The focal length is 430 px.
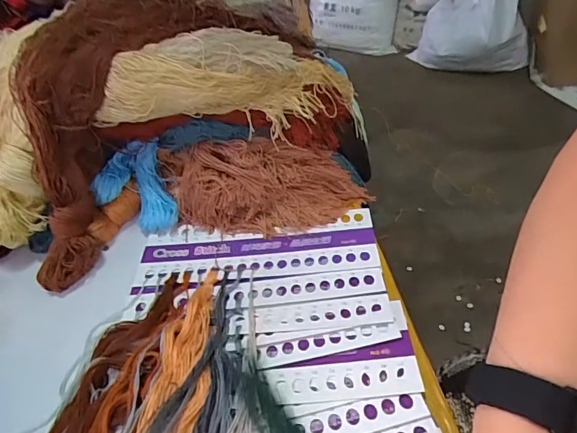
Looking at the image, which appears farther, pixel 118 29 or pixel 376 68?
pixel 376 68

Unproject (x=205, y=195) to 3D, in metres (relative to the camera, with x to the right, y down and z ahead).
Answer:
(-0.086, -0.022, 0.447)

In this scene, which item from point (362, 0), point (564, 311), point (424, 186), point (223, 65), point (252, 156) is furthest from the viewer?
point (362, 0)

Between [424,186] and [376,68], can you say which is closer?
[424,186]

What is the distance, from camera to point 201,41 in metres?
0.40

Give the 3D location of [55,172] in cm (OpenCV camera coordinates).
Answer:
(-22.2, -4.1, 40.9)

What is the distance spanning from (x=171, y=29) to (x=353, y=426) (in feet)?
1.28

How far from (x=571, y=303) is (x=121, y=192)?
413mm

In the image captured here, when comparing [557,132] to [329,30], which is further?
[329,30]

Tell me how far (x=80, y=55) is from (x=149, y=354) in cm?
27.4

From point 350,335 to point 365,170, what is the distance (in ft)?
0.69

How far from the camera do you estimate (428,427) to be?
297 mm

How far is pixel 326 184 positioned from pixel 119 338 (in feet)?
0.82

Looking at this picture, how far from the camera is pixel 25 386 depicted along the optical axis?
361 mm

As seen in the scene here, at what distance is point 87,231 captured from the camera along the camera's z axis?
0.45 meters

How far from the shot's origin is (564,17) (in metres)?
1.44

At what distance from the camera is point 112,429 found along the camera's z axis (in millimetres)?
322

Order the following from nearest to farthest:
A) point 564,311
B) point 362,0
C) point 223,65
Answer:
point 564,311 < point 223,65 < point 362,0

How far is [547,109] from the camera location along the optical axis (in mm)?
1328

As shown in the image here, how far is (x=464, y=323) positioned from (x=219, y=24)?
82.7 cm

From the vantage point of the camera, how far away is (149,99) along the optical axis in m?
0.41

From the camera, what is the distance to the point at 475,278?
103.4 centimetres

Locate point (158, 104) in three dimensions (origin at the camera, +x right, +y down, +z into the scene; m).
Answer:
(-0.124, -0.107, 0.410)
